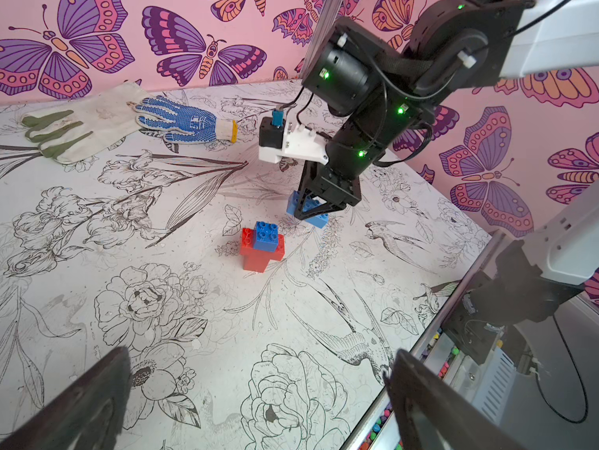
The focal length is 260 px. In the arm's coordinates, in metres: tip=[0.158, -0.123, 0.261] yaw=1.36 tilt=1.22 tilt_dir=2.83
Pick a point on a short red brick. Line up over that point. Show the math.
Short red brick: at (255, 265)
Spot straight below the gripper: (199, 434)
Gap right in the picture ≈ 0.051 m
Gap up in the picture ≈ 0.187 m
Picture right, in the arm's axes = (cos(yaw), sin(yaw)) = (cos(1.36), sin(1.36)) = (0.209, 0.978)
Picture up, in the arm's axes = (-sin(yaw), cos(yaw)) = (-0.978, 0.209)
Move = gap right × picture right + gap up × picture up = 0.051 × (0.209, 0.978) + 0.187 × (-0.978, 0.209) = (-0.172, 0.089) m
Goal = tip + move = (0.158, -0.123) + (-0.172, 0.089) = (-0.014, -0.034) m
Distance to move = √((-0.172)² + 0.089²) = 0.194 m
Lined up before the move (within 0.02 m)? 0.194 ≥ 0.02, so no
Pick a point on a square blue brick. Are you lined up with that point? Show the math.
Square blue brick: at (266, 236)
Spot straight below the gripper: (199, 434)
Gap right in the picture ≈ 0.053 m
Gap up in the picture ≈ 0.195 m
Picture right, in the arm's axes = (cos(yaw), sin(yaw)) = (cos(1.36), sin(1.36)) = (0.209, 0.978)
Picture up, in the arm's axes = (-sin(yaw), cos(yaw)) = (-0.978, 0.209)
Move = gap right × picture right + gap up × picture up = 0.053 × (0.209, 0.978) + 0.195 × (-0.978, 0.209) = (-0.180, 0.093) m
Goal = tip + move = (0.158, -0.123) + (-0.180, 0.093) = (-0.022, -0.030) m
Distance to move = √((-0.180)² + 0.093²) = 0.203 m
Lined up (within 0.02 m)? 0.203 ≥ 0.02, so no
